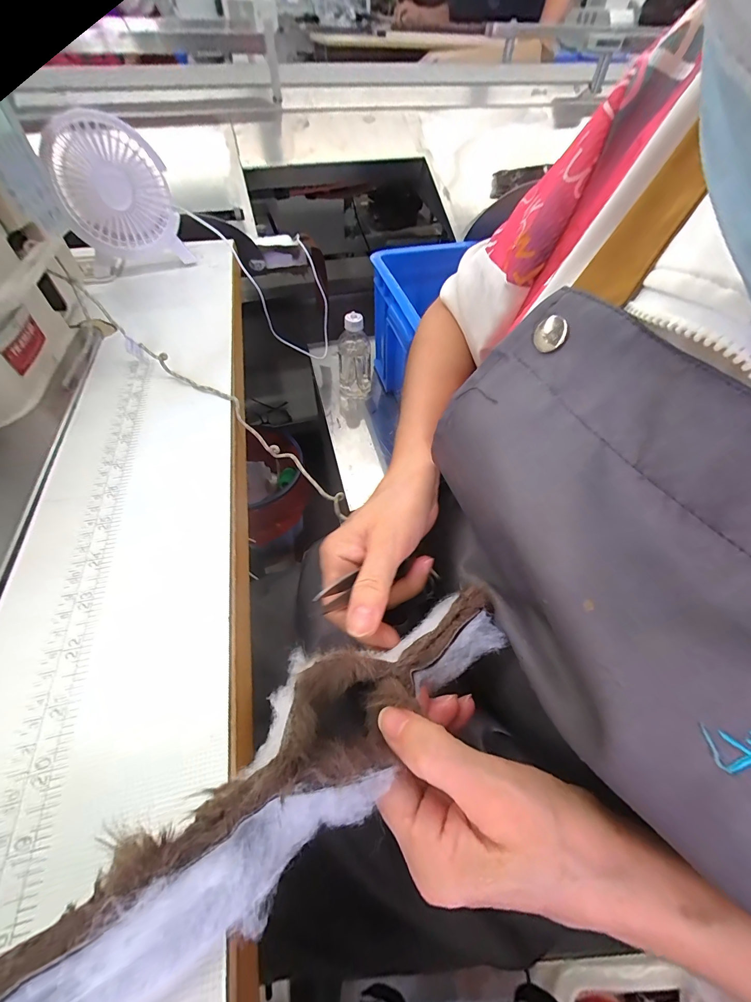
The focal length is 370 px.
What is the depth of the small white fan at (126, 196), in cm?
40.6
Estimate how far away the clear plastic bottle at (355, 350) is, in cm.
68.2
